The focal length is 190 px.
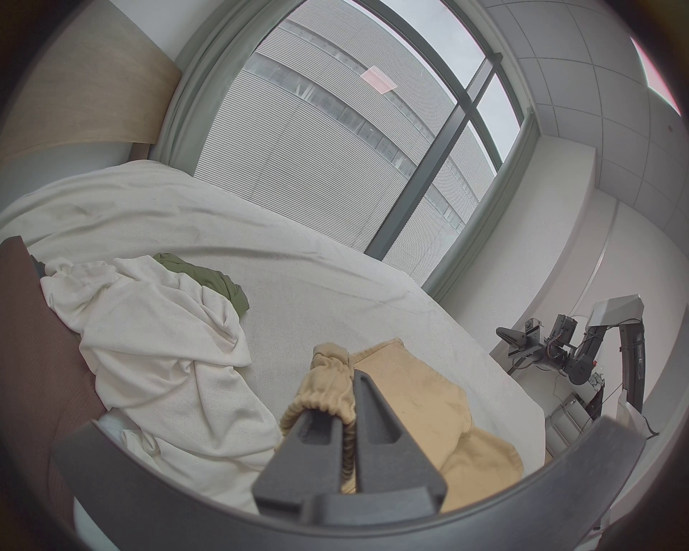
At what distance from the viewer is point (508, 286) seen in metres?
1.472

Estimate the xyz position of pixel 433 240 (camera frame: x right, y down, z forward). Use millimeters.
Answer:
(842, -333, 1624)

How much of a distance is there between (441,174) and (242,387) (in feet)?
5.709

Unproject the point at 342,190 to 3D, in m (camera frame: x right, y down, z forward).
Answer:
(-0.005, -0.578, 1.192)

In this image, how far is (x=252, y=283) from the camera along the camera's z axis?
33.7cm

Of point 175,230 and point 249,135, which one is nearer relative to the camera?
point 175,230

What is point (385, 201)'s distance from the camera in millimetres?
1366

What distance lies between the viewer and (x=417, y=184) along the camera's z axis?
4.209 ft

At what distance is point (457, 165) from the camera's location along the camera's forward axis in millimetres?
1305

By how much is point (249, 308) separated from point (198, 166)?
1.019 meters

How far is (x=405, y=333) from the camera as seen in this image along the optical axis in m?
0.523

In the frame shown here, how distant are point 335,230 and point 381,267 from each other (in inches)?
16.50

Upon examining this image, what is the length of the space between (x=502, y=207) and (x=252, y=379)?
96.64 inches

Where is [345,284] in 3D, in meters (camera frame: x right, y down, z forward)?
(0.007, 0.026, 0.598)

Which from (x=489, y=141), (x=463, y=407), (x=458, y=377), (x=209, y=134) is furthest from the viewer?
(x=489, y=141)

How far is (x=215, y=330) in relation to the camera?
175 millimetres

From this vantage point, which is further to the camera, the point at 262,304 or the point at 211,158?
the point at 211,158

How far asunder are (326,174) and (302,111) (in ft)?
1.351

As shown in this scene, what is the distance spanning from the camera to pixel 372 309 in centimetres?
54.4

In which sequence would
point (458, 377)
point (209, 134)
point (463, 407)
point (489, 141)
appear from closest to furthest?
point (463, 407) < point (458, 377) < point (209, 134) < point (489, 141)

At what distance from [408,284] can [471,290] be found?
1.093m

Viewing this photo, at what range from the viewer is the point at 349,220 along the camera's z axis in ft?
4.357

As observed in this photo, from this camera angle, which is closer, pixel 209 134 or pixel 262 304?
pixel 262 304
